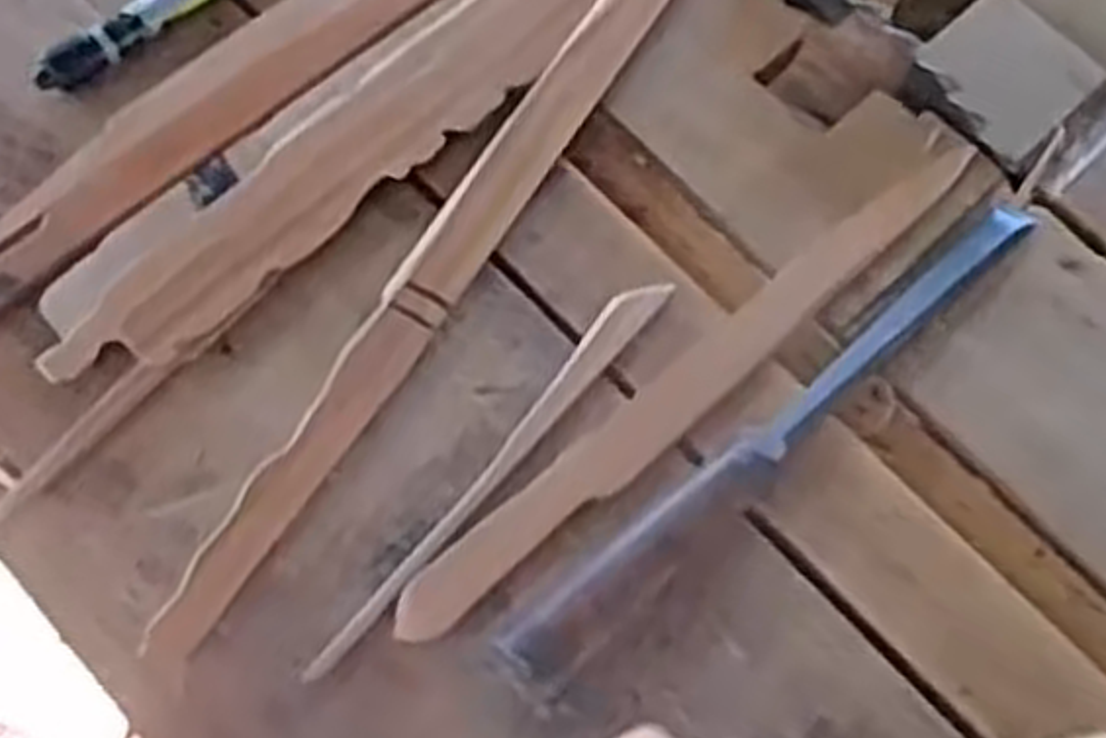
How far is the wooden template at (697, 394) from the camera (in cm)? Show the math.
Edges: (394, 635), (970, 154)
Actual size ≈ 32.7 cm
Apparent size = √((970 − 394)² + (635 − 154)²) = 750 px
Focal length ≈ 1500 px
Distance from the camera = focal length × actual size / apparent size = 1500 × 32.7 / 750 = 65.4 cm
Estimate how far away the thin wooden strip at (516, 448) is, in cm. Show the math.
Edges: (655, 284), (300, 674)
Actual size ≈ 21.9 cm
Apparent size = √((655 − 300)² + (674 − 284)²) = 527 px
Distance from the camera = focal length × actual size / apparent size = 1500 × 21.9 / 527 = 62.3 cm
